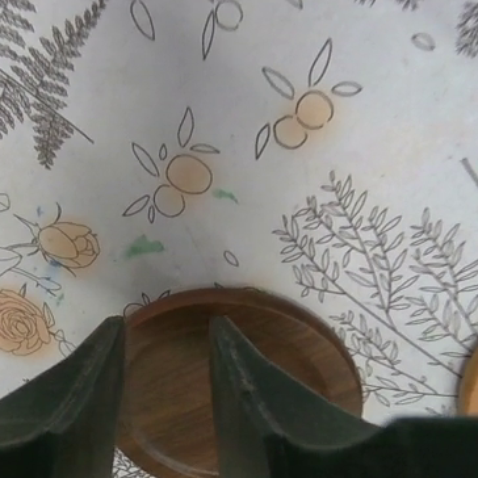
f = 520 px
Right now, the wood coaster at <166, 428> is 53 millimeters from the gripper tips.
